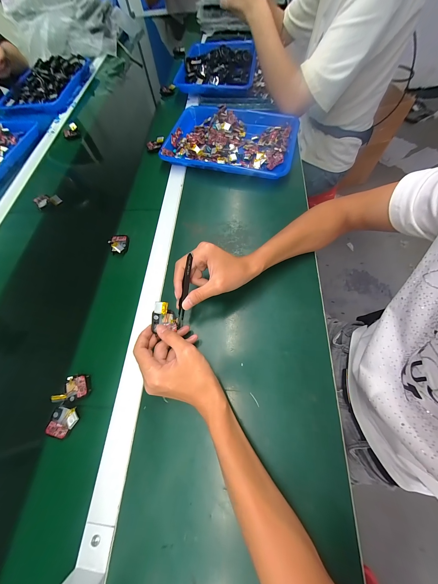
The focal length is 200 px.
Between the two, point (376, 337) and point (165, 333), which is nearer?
point (165, 333)

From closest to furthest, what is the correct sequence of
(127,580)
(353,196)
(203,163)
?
(127,580), (353,196), (203,163)

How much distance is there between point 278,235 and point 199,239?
0.552 ft

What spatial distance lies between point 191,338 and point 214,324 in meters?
0.05

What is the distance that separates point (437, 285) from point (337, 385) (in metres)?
0.30

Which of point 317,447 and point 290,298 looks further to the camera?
point 290,298

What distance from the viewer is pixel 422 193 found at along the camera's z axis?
0.25 metres

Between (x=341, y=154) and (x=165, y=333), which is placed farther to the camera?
(x=341, y=154)

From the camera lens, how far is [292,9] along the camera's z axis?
605mm

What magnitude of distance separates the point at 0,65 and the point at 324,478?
1286 millimetres

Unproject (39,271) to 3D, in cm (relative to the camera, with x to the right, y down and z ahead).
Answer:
(-48.0, -5.4, 53.7)

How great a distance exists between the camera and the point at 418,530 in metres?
0.77

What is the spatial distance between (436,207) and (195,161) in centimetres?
46.1

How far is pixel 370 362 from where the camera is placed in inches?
13.37

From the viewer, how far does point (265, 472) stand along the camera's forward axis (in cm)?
24.3

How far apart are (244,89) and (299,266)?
24.35 inches

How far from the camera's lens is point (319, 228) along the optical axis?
35.4 centimetres

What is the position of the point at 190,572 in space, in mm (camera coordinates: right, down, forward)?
(-33, 331, 236)

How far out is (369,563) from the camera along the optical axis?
0.74m

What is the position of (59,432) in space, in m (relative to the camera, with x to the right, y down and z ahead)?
(-0.240, 0.211, 0.300)

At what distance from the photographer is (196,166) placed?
504 mm

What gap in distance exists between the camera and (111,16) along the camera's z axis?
0.90 metres

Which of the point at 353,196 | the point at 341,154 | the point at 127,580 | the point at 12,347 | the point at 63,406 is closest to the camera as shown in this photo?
the point at 127,580
